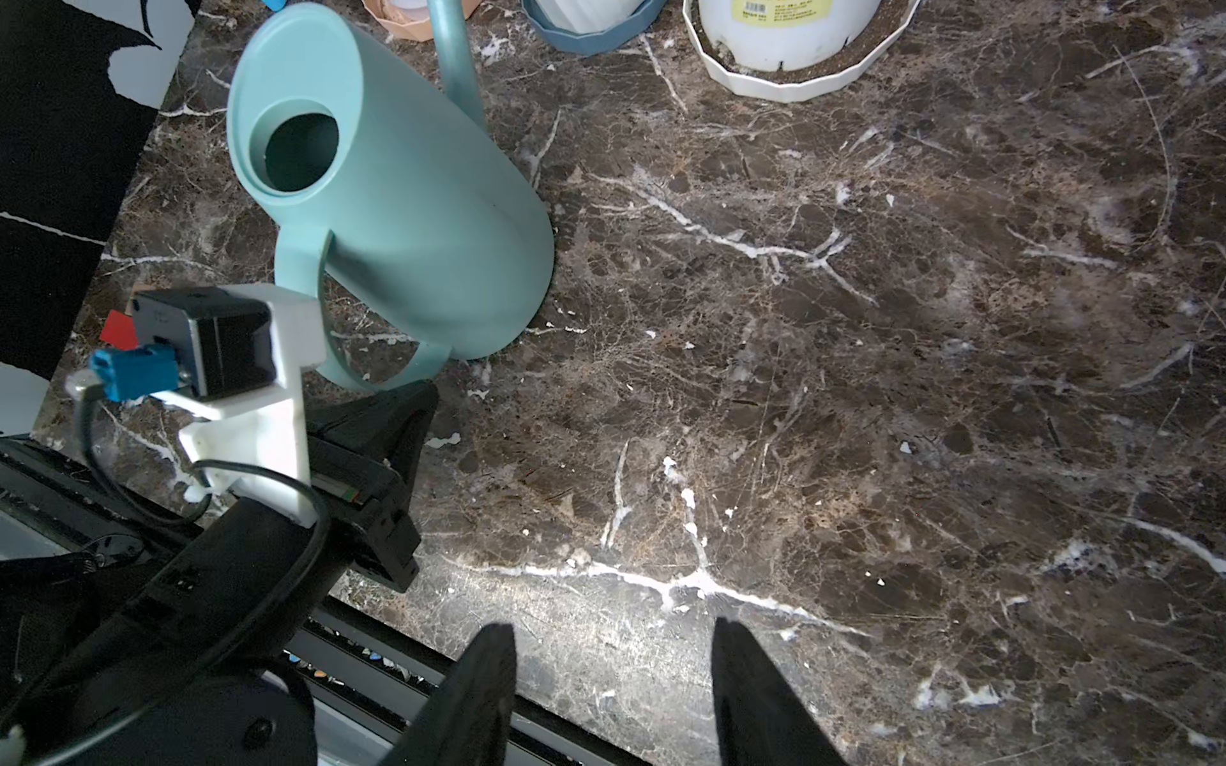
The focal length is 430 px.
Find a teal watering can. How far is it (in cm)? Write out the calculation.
Position in the image: (402, 205)
Opposite edges: (276, 223), (491, 141)
Size in the image = sqrt((491 - 276)**2 + (223 - 141)**2) = 230 px
True size ~ 11.9 cm
Distance from the camera = focal length * true size / size in the image = 430 * 11.9 / 230 = 22.2 cm
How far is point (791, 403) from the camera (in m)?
0.290
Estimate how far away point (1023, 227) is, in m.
0.275
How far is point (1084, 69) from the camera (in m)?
0.280
